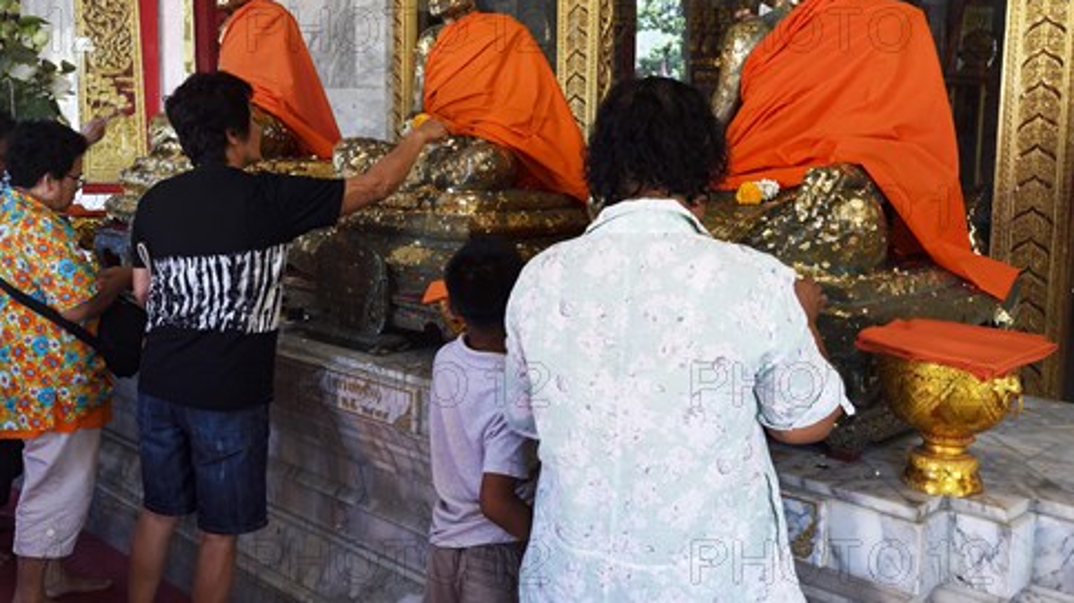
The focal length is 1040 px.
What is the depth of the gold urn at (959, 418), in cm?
176.7
